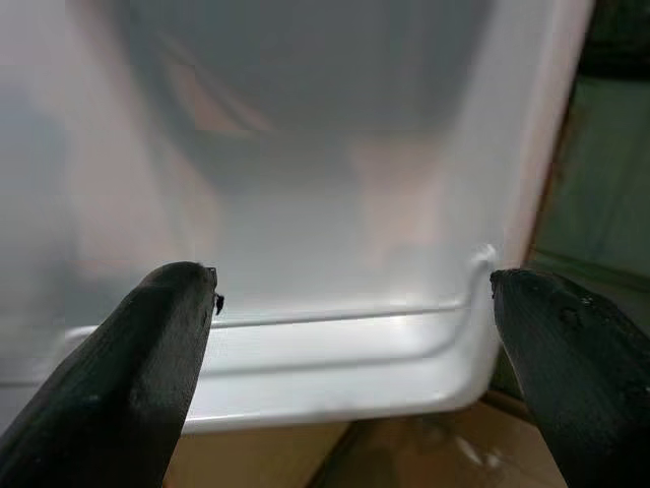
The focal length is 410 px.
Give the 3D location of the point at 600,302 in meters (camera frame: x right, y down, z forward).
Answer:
(0.051, 0.012, 0.077)

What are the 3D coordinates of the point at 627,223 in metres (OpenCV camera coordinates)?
(0.641, -0.034, 0.874)

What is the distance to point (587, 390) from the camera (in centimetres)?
6.5

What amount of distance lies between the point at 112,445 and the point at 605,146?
3.326 feet

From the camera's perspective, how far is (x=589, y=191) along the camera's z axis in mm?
880

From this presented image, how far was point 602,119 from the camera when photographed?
82.4cm

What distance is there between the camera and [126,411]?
0.060 m

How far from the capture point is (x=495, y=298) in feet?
0.329

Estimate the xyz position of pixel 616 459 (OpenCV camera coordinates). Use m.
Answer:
(0.043, 0.033, 0.061)

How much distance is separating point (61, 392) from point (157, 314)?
0.061ft

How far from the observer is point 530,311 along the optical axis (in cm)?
8.3

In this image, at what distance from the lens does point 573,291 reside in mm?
80

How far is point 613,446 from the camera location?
2.40 inches

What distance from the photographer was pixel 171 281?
0.274 ft
